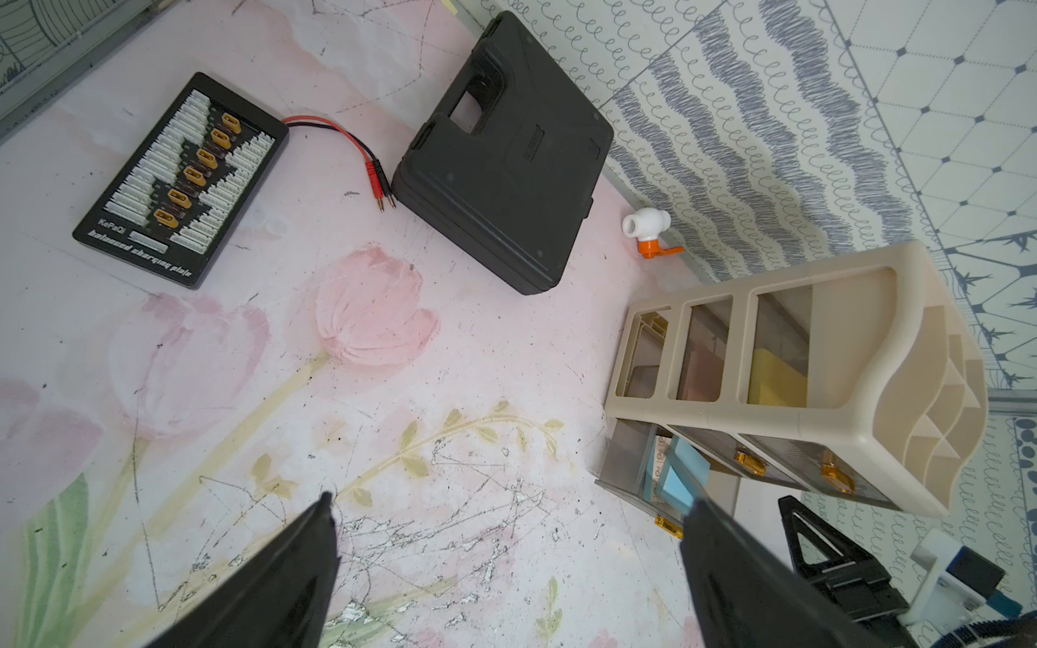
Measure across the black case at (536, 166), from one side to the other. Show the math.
Actual size: about 18.7 cm
Edge pixels: (439, 102), (591, 202)
Apparent size = sqrt((591 - 439)^2 + (202 - 102)^2) = 182 px
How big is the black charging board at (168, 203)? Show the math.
Actual size: about 14.2 cm
Edge pixels: (132, 263), (236, 94)
Apparent size = sqrt((236 - 132)^2 + (263 - 94)^2) = 198 px
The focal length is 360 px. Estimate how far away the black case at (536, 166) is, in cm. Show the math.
Distance = focal length * actual size / apparent size = 360 * 18.7 / 182 = 37.0 cm
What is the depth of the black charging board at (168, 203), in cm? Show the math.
Distance = focal length * actual size / apparent size = 360 * 14.2 / 198 = 25.8 cm
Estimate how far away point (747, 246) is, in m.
0.584
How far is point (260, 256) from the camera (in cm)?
29.6
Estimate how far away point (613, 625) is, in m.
0.434
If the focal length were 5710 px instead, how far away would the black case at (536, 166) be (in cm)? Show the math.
Distance = focal length * actual size / apparent size = 5710 * 18.7 / 182 = 586.7 cm
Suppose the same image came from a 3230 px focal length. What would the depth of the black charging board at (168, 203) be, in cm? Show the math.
Distance = focal length * actual size / apparent size = 3230 * 14.2 / 198 = 231.6 cm
